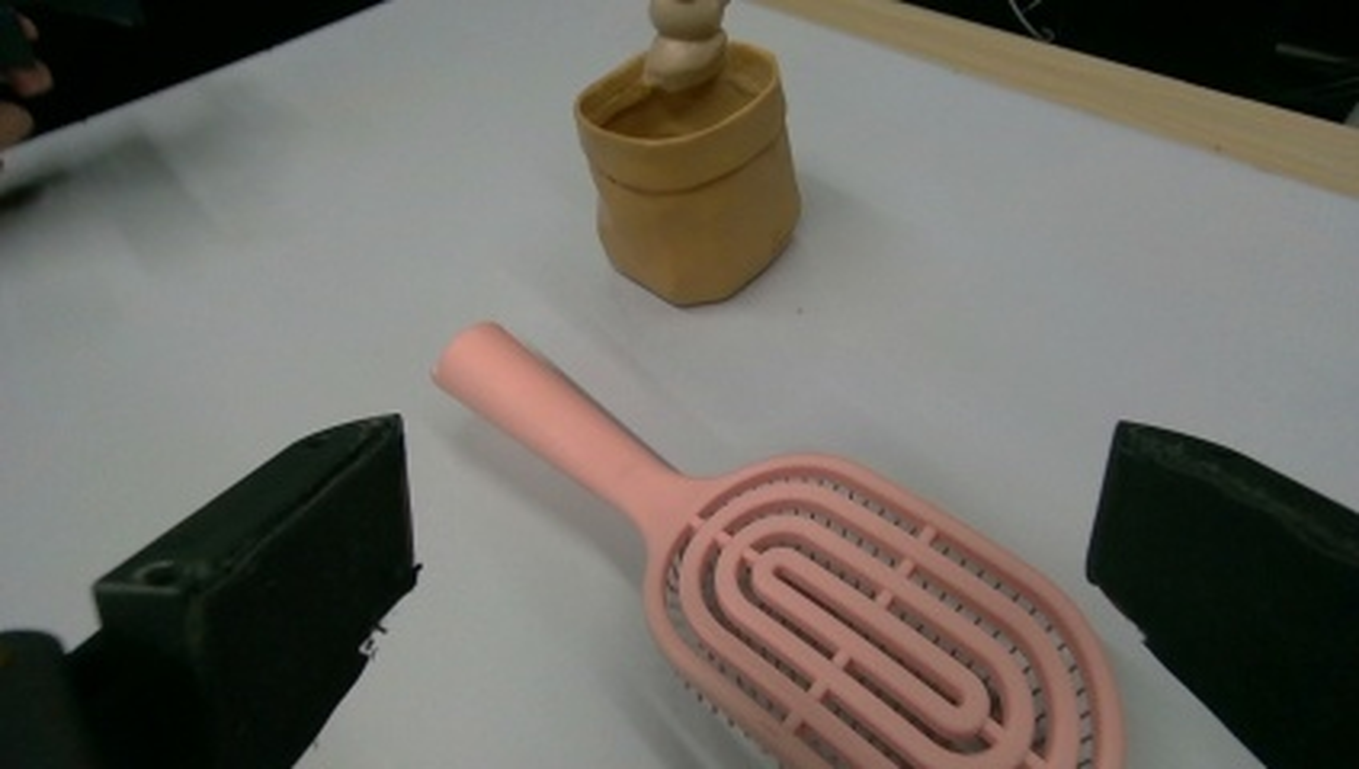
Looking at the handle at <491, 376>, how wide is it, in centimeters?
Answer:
2.4 cm
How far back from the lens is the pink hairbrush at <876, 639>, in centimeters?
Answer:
16.6 cm
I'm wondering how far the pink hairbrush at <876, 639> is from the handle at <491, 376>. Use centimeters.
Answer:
14.2 cm
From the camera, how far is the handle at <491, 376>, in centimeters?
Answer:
23.0 cm
